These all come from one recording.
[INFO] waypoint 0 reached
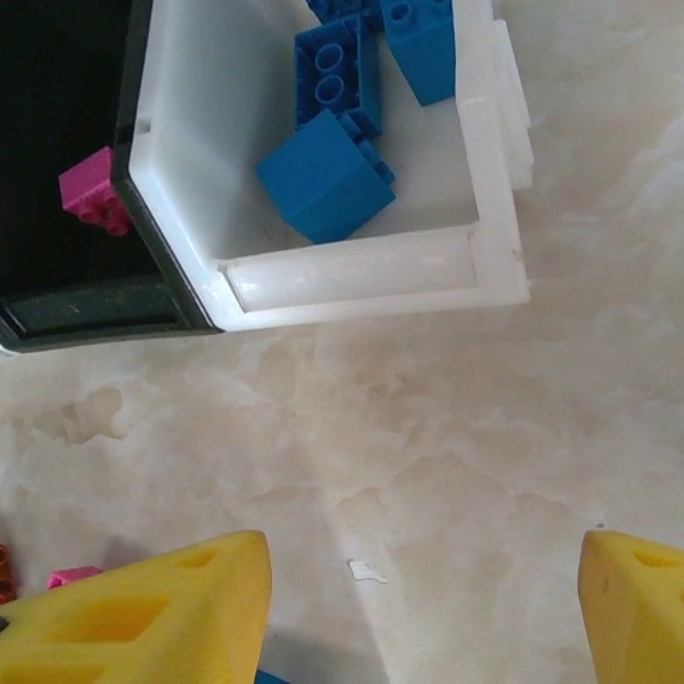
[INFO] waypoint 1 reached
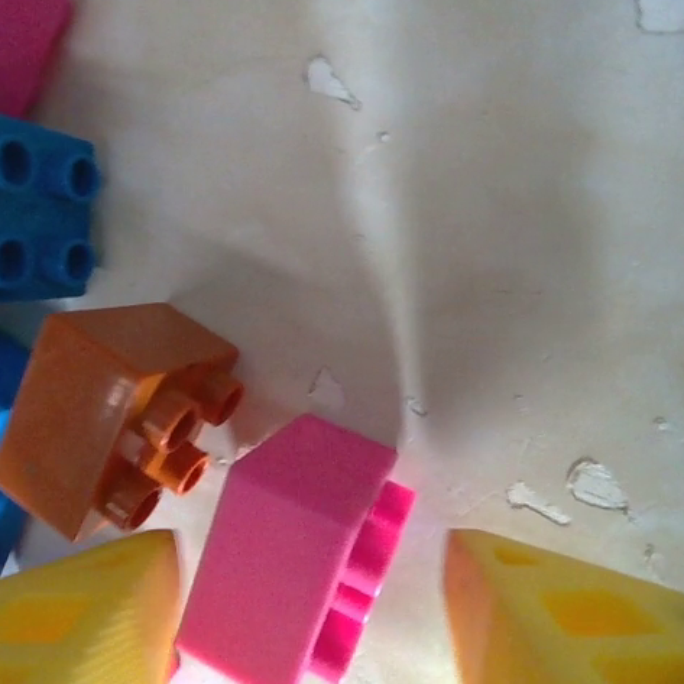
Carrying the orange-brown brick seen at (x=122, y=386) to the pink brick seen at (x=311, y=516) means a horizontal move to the right in the frame.
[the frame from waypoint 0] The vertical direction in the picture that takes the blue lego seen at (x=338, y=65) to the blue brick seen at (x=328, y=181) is down.
